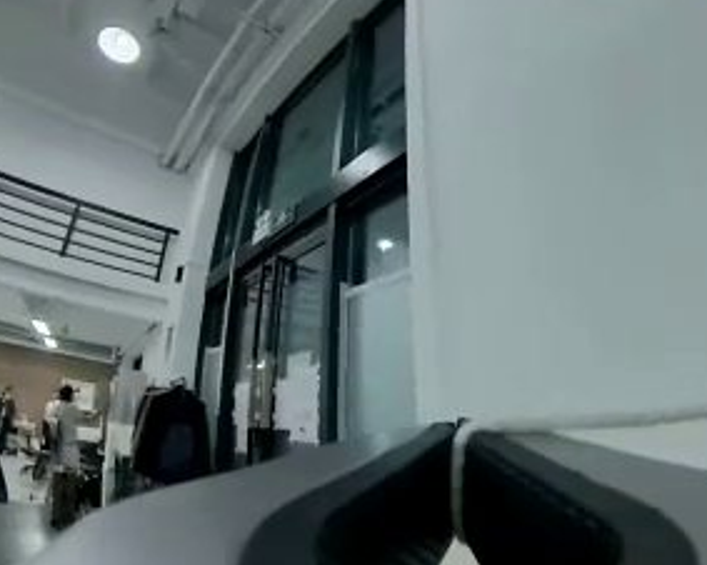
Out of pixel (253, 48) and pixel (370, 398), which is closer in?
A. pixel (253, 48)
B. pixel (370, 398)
B. pixel (370, 398)

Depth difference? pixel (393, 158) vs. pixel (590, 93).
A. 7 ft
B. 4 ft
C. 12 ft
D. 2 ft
B. 4 ft

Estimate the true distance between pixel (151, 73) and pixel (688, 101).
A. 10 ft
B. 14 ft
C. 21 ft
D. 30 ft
C. 21 ft

